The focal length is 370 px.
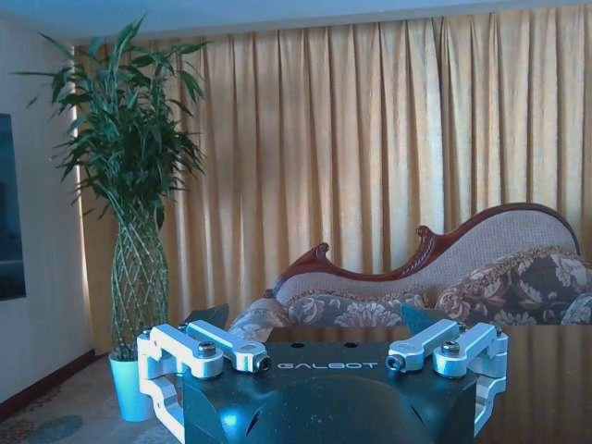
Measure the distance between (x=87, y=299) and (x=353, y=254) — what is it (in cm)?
200.5

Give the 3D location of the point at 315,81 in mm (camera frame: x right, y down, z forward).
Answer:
(130, -1013, 2534)

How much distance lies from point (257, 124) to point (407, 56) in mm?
1125

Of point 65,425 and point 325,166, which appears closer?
point 65,425

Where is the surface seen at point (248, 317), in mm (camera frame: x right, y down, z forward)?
(-228, 422, 1697)

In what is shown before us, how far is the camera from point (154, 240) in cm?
203.6

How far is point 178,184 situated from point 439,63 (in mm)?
2002

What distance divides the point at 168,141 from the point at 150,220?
1.470 ft

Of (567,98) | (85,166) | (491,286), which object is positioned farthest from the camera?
(567,98)

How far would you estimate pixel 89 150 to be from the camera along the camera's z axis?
187.2 centimetres

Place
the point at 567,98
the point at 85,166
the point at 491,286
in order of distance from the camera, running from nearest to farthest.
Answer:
the point at 491,286 < the point at 85,166 < the point at 567,98

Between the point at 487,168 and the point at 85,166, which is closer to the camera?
the point at 85,166

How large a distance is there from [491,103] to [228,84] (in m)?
1.829

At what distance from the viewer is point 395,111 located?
2.494 m

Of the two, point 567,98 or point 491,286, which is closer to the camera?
point 491,286

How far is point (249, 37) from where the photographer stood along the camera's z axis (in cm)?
255.0

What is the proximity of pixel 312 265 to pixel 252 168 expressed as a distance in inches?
36.54

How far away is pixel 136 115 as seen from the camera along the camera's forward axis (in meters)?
1.851

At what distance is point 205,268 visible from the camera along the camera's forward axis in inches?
104.64

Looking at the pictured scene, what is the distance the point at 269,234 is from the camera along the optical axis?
263.2 centimetres

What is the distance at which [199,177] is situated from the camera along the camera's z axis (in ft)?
8.653

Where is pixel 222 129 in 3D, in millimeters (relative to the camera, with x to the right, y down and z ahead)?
(-535, -702, 2605)

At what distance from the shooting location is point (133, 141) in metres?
1.873
